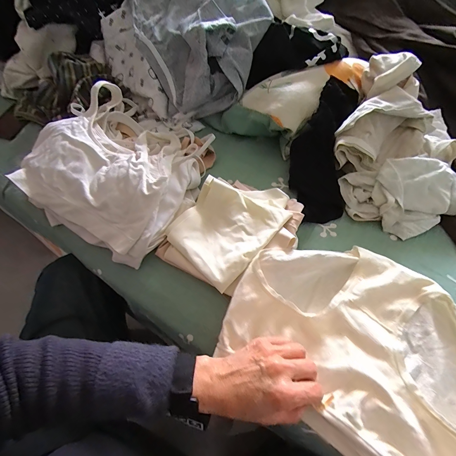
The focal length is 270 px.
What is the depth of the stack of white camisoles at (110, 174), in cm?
44.5
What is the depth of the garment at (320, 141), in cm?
43.9
